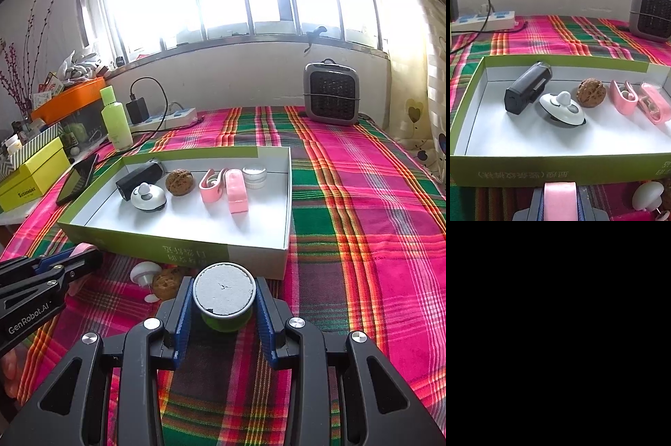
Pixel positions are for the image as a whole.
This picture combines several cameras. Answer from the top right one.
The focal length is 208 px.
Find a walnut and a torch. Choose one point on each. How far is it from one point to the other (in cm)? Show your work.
Walnut: pixel (591, 92), depth ≈ 19.7 cm
Torch: pixel (528, 91), depth ≈ 18.6 cm
Offset in the image plane ≈ 6.0 cm
Depth offset = 19.7 − 18.6 = 1.1 cm
Total distance = √(offset in the image plane² + depth offset²) = √(6.0² + 1.1²) = 6.1 cm
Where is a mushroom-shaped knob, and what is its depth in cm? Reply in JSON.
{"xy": [647, 199], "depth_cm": 12.4}
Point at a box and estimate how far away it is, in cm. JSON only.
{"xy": [576, 171], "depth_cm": 13.3}
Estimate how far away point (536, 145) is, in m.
0.173
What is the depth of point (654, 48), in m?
0.387
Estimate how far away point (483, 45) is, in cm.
31.4
